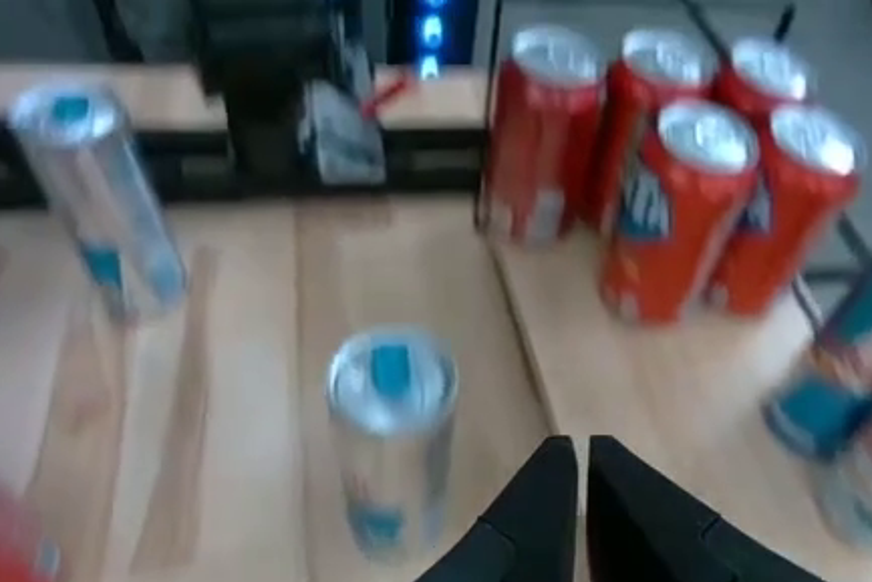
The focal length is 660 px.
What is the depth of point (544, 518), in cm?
7.4
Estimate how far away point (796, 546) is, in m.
0.34
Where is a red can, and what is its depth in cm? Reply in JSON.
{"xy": [663, 69], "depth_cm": 37.6}
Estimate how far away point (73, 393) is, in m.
0.38
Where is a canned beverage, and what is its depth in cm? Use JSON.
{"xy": [69, 119], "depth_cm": 32.7}
